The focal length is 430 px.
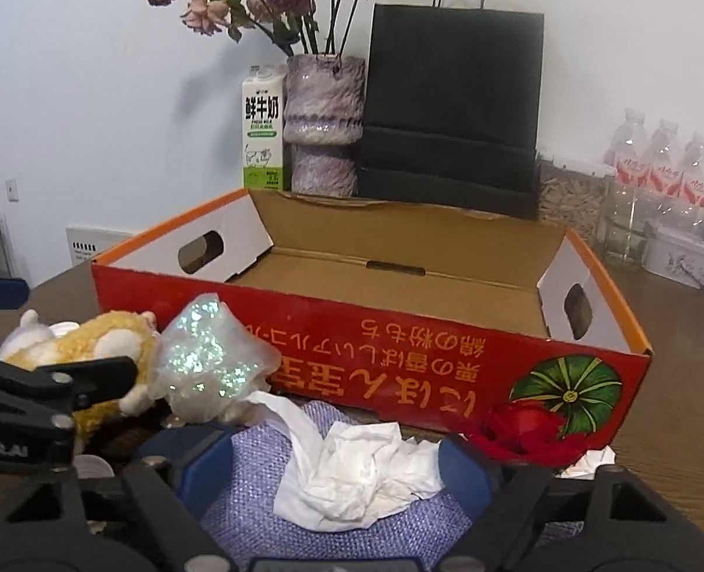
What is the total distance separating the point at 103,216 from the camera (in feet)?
3.510

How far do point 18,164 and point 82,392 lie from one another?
1.536 meters

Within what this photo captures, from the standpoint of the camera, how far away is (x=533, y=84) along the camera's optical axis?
1.657 ft

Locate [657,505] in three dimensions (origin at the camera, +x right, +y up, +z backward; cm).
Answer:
(6.2, -4.1, -6.2)

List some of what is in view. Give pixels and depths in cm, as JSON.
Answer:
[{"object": "milk carton", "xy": [264, 131], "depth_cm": 70.1}, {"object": "lavender cloth", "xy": [336, 547], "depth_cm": 13.8}, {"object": "crumpled white tissue", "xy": [360, 476], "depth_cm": 15.0}, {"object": "red cardboard box", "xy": [599, 324], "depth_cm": 24.4}, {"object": "red fabric flower", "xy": [523, 429], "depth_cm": 17.1}]

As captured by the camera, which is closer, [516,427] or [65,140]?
[516,427]

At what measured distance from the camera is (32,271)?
133.3 cm

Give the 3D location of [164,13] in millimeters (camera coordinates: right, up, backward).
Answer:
(-410, 634, -775)

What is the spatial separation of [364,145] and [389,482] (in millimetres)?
561

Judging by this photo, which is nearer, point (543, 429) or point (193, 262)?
point (543, 429)

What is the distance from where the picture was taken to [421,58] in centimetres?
55.8

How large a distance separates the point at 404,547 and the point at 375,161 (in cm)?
57.5

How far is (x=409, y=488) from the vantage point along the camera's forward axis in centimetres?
15.1

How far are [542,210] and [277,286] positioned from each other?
1.329 ft

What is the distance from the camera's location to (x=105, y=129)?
37.52 inches

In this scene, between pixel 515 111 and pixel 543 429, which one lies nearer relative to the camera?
pixel 543 429

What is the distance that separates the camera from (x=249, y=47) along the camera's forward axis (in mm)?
752

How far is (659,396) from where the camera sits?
0.843 feet
